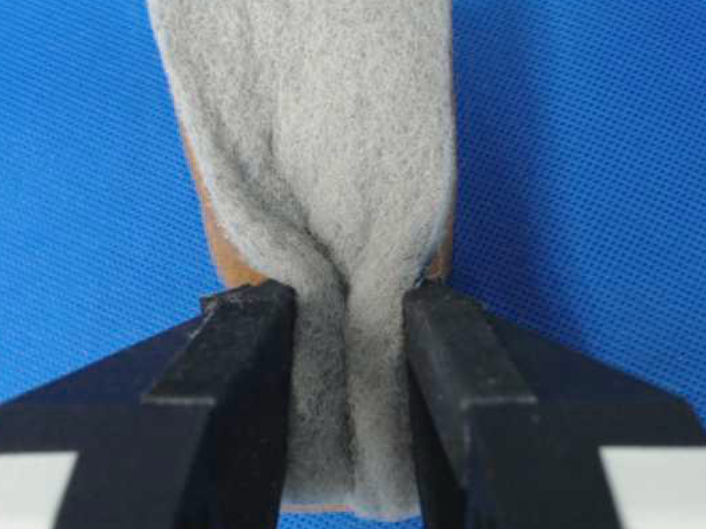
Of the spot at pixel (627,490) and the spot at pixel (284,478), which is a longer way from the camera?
the spot at pixel (284,478)
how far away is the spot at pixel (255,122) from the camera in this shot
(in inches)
about 5.8 in
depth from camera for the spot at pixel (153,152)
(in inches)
about 7.5 in
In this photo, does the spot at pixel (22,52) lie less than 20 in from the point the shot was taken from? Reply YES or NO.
YES
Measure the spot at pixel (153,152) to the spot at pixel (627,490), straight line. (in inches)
about 5.5 in
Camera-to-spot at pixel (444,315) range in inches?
about 4.8 in
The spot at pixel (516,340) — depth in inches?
about 4.3 in
